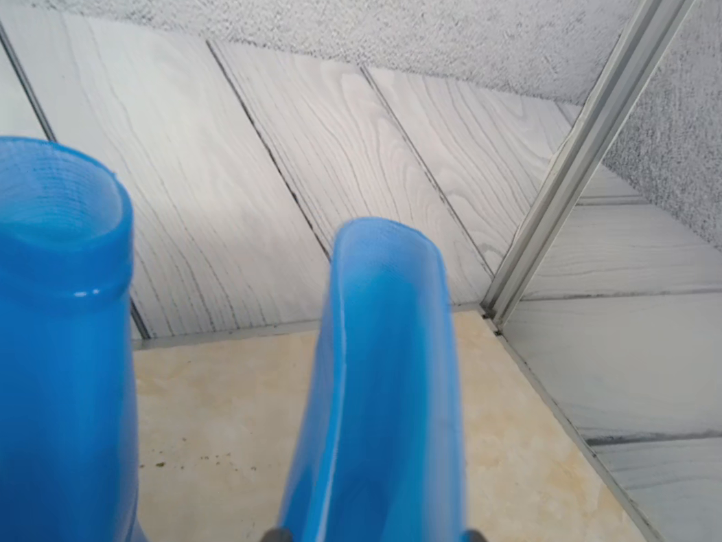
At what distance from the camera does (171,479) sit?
328 millimetres

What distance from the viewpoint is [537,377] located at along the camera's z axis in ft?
1.660

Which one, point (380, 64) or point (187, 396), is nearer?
point (187, 396)

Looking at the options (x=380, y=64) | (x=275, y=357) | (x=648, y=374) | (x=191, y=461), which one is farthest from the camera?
(x=380, y=64)

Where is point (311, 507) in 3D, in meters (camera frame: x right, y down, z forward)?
(-0.010, 0.043, 0.090)

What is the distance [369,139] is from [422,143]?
0.237ft

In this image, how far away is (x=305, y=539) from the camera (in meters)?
0.084

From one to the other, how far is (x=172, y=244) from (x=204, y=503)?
19.5 cm

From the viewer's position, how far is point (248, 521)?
32.3 cm

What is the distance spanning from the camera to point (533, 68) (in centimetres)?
65.5

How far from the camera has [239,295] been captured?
431 millimetres

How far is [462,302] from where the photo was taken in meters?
0.545

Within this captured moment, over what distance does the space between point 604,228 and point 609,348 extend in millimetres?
169

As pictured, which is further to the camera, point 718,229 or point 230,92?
point 718,229

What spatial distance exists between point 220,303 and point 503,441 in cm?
29.1

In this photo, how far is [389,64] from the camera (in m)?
0.570

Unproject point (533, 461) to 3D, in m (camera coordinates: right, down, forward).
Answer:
(0.160, 0.165, 0.430)
